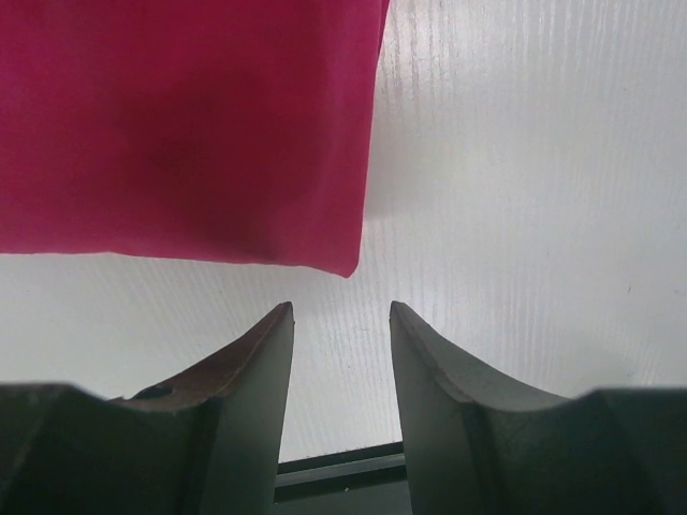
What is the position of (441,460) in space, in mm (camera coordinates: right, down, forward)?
(18, 36, 77)

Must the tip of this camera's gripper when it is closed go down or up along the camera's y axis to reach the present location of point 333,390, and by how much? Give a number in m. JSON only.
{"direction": "down", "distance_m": 0.053}

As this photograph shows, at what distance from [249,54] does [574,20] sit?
119mm

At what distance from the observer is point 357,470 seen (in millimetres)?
270

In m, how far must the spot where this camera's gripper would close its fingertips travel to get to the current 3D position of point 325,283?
0.049

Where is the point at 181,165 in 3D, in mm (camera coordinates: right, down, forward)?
(-50, -30, 127)

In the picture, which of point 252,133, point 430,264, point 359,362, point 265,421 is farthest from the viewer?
point 359,362

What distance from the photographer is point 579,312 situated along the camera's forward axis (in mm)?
220

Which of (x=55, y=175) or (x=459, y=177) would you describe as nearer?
(x=55, y=175)

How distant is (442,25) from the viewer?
0.148 m

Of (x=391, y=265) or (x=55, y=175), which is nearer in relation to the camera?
(x=55, y=175)

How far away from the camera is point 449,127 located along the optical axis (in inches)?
6.52

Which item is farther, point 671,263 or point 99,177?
point 671,263

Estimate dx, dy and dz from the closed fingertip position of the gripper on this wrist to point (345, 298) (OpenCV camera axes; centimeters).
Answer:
(0.2, 0.0, 5.3)

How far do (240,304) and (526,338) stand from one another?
151 millimetres

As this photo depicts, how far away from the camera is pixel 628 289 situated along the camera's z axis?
0.705 feet

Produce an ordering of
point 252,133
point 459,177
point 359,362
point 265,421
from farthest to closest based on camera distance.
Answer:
point 359,362 > point 459,177 > point 252,133 > point 265,421

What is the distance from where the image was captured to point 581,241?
7.78 inches

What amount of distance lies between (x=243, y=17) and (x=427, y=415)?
11.0cm

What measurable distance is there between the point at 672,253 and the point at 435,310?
0.121m

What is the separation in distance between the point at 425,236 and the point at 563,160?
0.066 metres

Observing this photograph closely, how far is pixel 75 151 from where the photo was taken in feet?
0.407

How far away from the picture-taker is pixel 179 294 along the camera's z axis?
0.193 m

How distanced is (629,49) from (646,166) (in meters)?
0.052

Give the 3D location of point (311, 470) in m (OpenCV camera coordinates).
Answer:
(-0.021, 0.133, 0.267)

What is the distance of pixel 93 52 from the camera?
0.370 ft

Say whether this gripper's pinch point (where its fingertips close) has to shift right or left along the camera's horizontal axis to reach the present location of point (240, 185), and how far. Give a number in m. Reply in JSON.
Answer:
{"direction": "left", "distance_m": 0.031}
